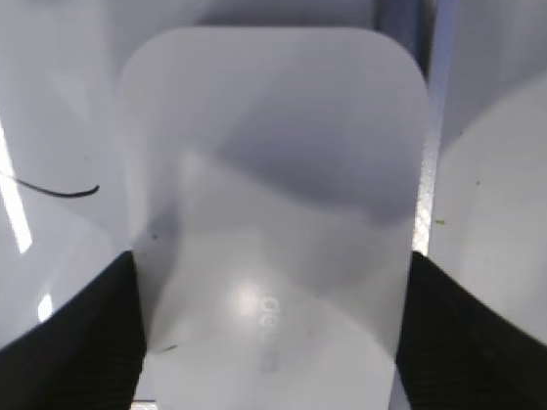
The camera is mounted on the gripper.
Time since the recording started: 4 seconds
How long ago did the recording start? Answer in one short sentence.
The recording started 4 seconds ago.

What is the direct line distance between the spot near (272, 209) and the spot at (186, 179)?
0.019 m

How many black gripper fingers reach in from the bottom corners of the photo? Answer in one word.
Two

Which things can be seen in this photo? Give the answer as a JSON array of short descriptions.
["pale rounded rectangular object", "two black gripper fingers", "thin dark curved strand"]

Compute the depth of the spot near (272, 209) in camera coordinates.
0.101 m

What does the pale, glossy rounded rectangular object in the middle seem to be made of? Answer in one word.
Plastic

